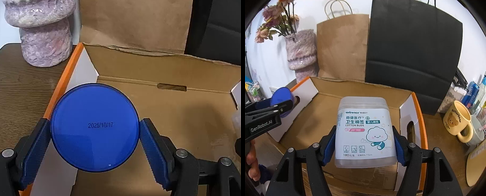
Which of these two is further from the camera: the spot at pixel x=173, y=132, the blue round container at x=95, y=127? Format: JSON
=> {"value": "spot at pixel x=173, y=132"}
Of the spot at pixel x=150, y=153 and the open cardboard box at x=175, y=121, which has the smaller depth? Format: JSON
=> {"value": "spot at pixel x=150, y=153"}
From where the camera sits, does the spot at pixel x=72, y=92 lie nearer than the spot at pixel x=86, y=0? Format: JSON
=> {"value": true}
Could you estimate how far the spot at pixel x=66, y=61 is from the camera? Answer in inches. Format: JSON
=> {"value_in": 12.0}
